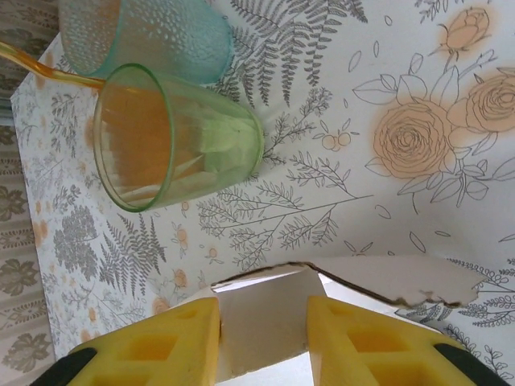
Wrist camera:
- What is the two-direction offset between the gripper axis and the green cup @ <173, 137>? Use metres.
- Shift 0.043 m left and 0.032 m up.
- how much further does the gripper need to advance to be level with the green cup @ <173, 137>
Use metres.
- 0.081 m more.
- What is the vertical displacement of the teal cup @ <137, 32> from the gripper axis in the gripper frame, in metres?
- Estimate: 0.079 m up.
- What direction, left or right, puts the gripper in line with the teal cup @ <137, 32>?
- Looks like left.
